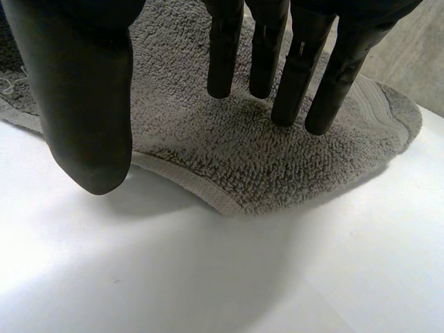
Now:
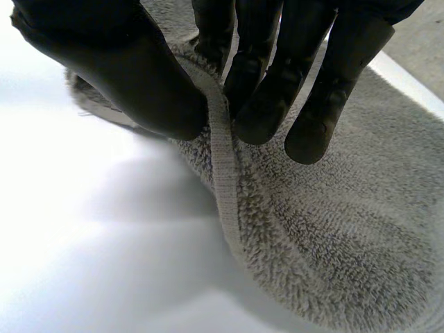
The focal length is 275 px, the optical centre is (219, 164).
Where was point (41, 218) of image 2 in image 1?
out of view
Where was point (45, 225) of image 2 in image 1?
out of view
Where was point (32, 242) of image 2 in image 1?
out of view
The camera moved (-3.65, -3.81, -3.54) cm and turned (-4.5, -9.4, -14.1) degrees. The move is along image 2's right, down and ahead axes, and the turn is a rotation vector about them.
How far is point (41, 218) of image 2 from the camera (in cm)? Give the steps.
Same point in image 1: out of view, so can't triangulate
Estimated depth ≈ 13.7 cm
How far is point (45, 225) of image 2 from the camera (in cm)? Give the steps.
Same point in image 1: out of view, so can't triangulate
Estimated depth ≈ 13.6 cm
